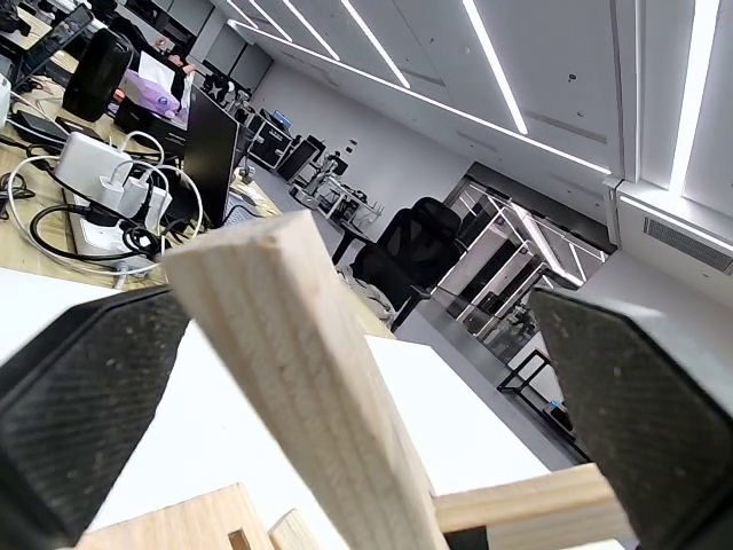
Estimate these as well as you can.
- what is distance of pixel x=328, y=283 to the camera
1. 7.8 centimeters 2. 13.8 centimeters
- 1. 7.8 centimeters
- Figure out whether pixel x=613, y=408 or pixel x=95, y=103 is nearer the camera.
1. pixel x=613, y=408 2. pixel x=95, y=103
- 1. pixel x=613, y=408
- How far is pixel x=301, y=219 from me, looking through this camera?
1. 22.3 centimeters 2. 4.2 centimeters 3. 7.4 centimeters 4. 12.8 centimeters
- 3. 7.4 centimeters
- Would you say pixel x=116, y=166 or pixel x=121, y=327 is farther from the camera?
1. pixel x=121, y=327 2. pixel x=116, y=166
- 2. pixel x=116, y=166
